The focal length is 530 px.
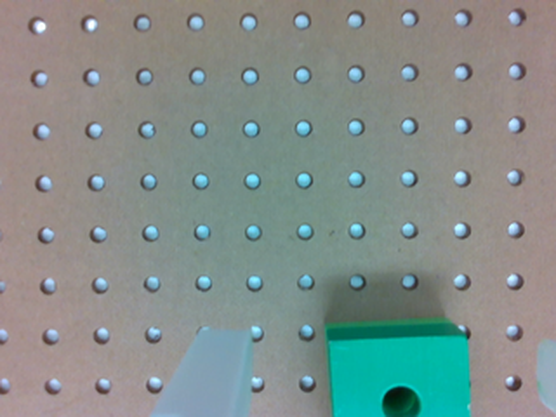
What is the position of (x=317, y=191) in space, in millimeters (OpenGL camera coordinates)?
(18, 8, -259)

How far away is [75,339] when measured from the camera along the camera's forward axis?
0.266m

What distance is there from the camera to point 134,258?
26.3 centimetres

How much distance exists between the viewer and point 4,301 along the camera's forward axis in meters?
0.265

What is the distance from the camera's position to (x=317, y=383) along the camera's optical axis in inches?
10.47

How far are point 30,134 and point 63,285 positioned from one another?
0.075 meters

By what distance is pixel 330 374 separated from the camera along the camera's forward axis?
0.234 meters

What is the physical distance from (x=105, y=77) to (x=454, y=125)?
16.9cm

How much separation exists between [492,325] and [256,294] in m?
0.116

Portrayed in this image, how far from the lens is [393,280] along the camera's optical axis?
0.262m

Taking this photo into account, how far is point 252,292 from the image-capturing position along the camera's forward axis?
263 millimetres

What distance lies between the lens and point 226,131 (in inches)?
10.17

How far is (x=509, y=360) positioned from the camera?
0.264m

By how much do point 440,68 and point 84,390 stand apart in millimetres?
235

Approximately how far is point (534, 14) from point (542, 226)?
0.101m

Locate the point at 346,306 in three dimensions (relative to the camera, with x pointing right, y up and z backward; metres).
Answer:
(0.033, -0.049, -0.263)

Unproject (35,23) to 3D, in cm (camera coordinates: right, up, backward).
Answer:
(-11.7, 8.8, -25.7)

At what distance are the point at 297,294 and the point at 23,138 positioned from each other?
0.154 metres
